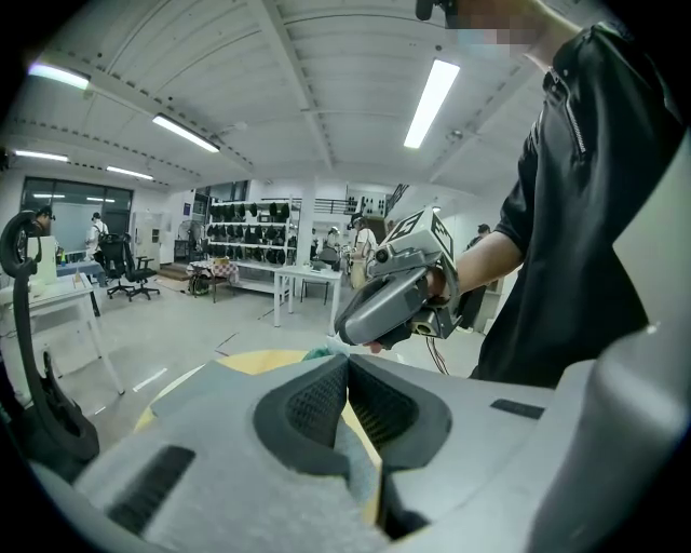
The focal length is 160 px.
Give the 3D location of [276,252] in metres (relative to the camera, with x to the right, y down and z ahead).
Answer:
(-1.333, -0.453, 3.032)

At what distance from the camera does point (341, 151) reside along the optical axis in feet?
8.969

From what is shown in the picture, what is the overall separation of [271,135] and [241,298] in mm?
3074

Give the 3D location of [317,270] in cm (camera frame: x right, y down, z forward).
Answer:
(-34.9, -6.1, 206.9)

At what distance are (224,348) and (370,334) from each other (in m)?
1.993

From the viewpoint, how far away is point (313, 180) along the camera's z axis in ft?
10.598

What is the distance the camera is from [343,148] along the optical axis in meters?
2.623

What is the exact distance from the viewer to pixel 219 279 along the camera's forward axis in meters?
2.706

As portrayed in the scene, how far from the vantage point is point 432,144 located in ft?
6.711

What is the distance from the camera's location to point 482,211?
2.925m

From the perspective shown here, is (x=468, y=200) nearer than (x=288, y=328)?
No

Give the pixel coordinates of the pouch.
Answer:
(362, 472)

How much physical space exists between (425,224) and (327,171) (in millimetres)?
3760

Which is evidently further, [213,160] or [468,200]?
[468,200]

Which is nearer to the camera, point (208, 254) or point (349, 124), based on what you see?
point (349, 124)

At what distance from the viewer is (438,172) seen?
2514 millimetres

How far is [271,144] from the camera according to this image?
2449 mm

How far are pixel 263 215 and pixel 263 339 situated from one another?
94.39 inches
